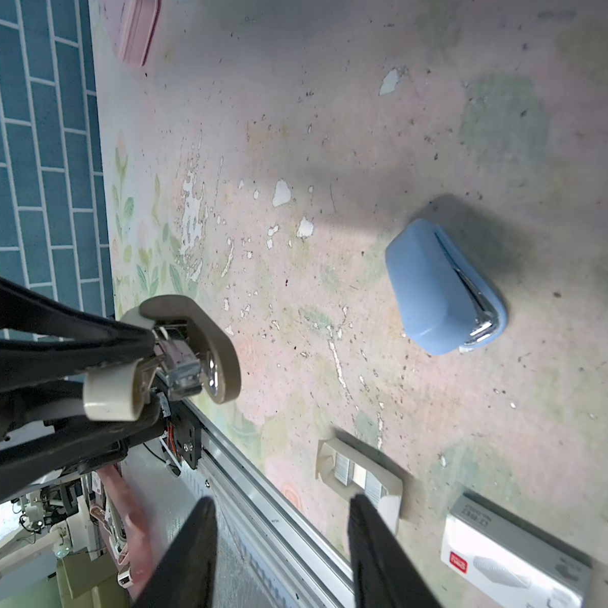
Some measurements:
(1) In the robot's wrist image, does the tool tip move up or down to aim at the light blue stapler located at (x=453, y=312)?
[A] down
[B] up
Solution: B
